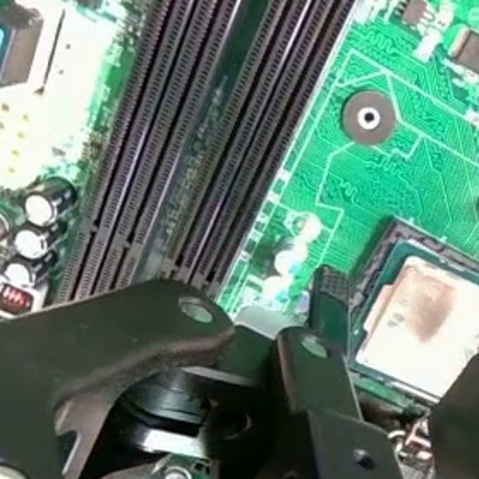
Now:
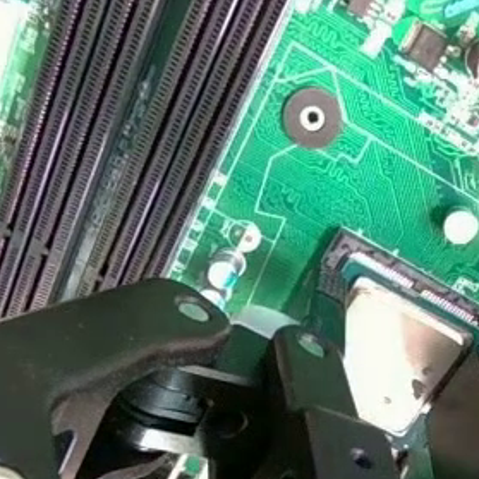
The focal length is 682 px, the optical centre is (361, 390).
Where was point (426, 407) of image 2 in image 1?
hidden
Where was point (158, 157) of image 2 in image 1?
[231, 157]
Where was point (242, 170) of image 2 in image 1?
[305, 167]
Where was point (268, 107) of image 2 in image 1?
[329, 109]
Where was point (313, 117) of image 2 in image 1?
[369, 117]
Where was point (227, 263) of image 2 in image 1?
[290, 251]
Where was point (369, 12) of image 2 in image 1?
[422, 21]
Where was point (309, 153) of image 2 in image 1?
[366, 150]
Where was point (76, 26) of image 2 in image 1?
[159, 42]
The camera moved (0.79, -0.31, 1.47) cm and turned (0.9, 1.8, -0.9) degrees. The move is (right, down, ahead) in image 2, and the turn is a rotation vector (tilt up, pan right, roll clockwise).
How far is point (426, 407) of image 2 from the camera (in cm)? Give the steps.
Same point in image 1: hidden, so can't triangulate
Depth by eye ≈ 16.3 cm
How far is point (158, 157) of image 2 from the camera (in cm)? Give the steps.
Same point in image 1: (231, 157)
Lens distortion: small
With the camera's turn undone = (231, 157) rotated by (-0.9, -1.8, 0.9) degrees = (213, 165)
Parallax in x = 213 - 158 = 55 px
Pixels from centre = 213 - 361 = -148 px
Depth = (focal length × move right - pixels from centre × move ahead) / parallax = (682 × 0.79 - (-148) × 1.47) / 55 = (538.78 - (-217.56)) / 55 = 756.34 / 55 = 13.8 cm
